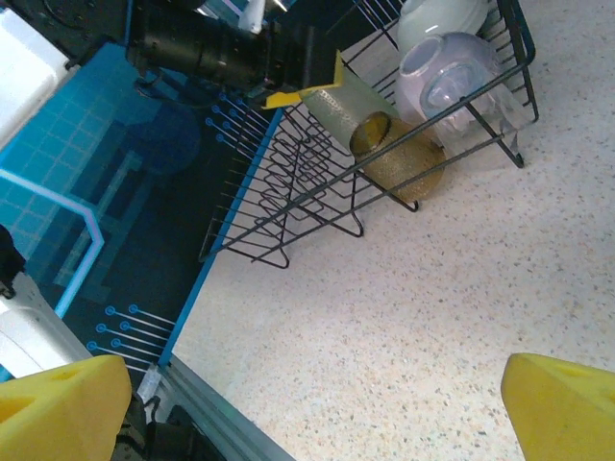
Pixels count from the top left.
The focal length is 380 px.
**Which is closer to where the photo was taken from, the spot at pixel (315, 309) or the spot at pixel (456, 343)?**
The spot at pixel (456, 343).

**Check whether the distance from the camera to the spot at pixel (506, 440) is below 19 in. Write 1 for yes and 0 for no.**
1

**Need the closer of the spot at pixel (160, 285) and the spot at pixel (414, 240) to the camera.**
The spot at pixel (414, 240).

**When you look at this photo, can you tell me which of the two, the spot at pixel (222, 406) or the spot at pixel (212, 276), is positioned farther away from the camera that took it?**
The spot at pixel (212, 276).

**Please give distance of the spot at pixel (222, 406) from the spot at pixel (160, 285).**
About 15 in.

